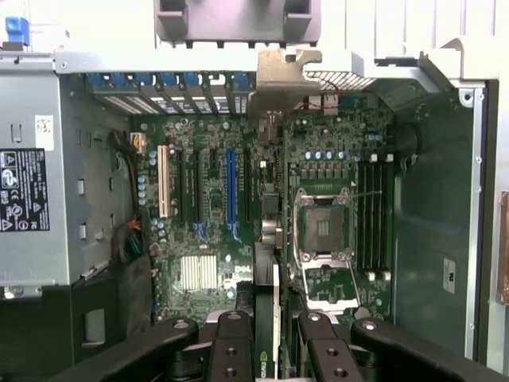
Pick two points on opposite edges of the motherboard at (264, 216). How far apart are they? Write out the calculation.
Physical size ≈ 31.1 cm
Opposite edges: (143, 229), (391, 204)
Size in pixels = √((391 - 143)² + (229 - 204)²) = 249 px
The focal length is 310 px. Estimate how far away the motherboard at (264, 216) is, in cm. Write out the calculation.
Distance from the camera = focal length × physical size / size in pixels = 310 × 31.1 / 249 = 38.7 cm
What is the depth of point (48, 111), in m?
0.235
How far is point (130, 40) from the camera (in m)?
0.394
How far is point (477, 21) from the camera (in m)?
0.410
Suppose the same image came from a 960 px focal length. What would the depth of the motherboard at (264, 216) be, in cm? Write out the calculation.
Distance from the camera = focal length × physical size / size in pixels = 960 × 31.1 / 249 = 119.9 cm
